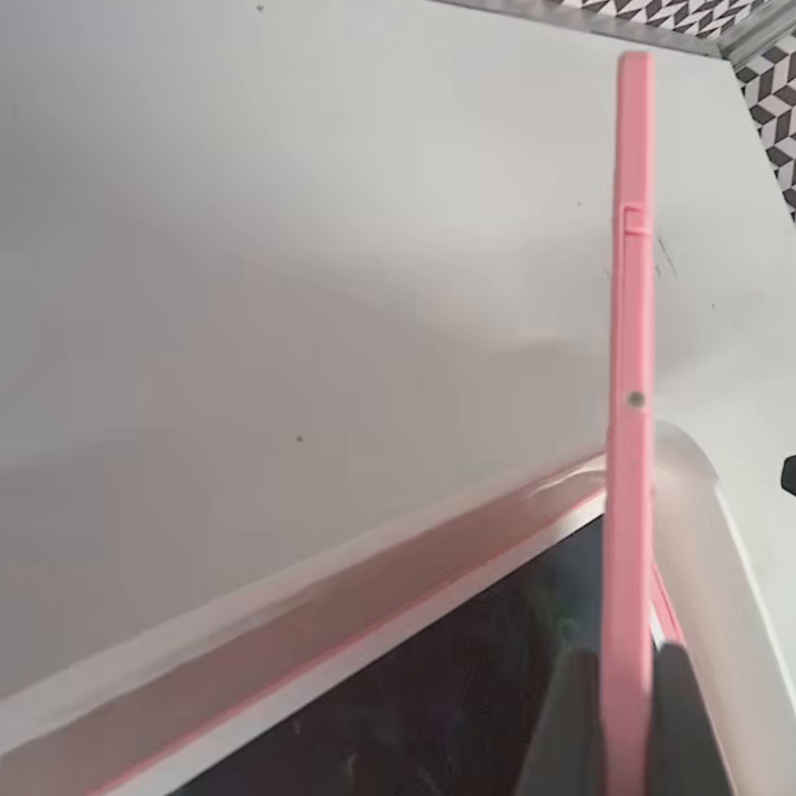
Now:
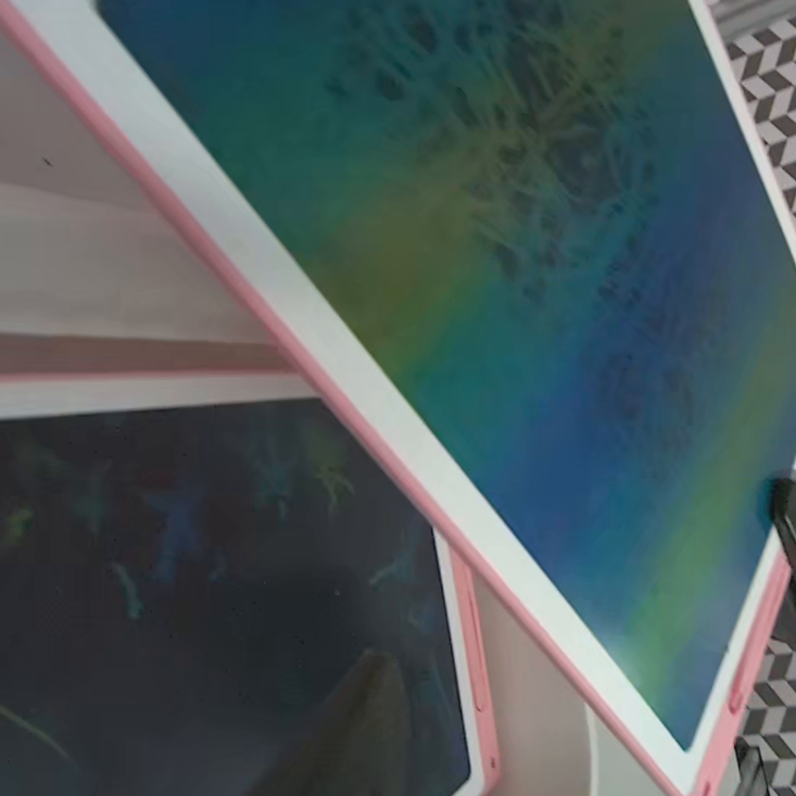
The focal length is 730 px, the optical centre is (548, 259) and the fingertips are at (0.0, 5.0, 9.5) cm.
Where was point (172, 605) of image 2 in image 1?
[463, 785]
